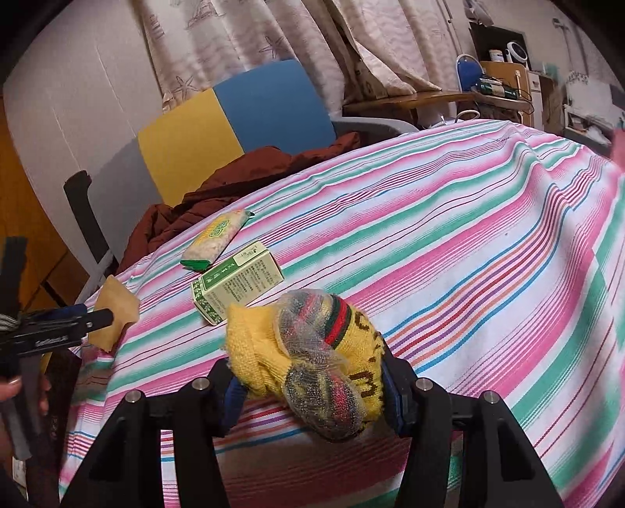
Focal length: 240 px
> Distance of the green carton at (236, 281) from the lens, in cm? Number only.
17.7
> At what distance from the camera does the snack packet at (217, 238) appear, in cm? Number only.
26.5
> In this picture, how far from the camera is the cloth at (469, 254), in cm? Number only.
14.5
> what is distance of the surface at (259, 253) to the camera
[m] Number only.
0.182
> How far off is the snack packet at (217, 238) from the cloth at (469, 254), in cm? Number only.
25.5
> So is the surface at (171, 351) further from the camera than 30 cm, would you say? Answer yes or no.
no
